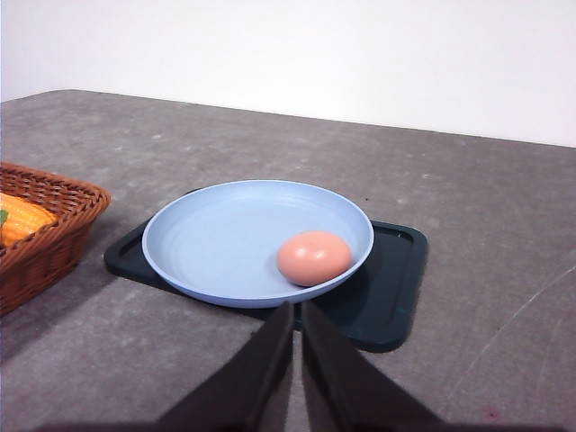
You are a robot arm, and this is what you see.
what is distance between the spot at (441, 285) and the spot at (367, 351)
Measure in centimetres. 10.1
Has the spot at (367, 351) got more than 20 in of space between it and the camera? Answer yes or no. No.
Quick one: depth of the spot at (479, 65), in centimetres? 62.7
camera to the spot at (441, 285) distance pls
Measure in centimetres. 34.0
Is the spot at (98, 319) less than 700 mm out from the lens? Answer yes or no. Yes.
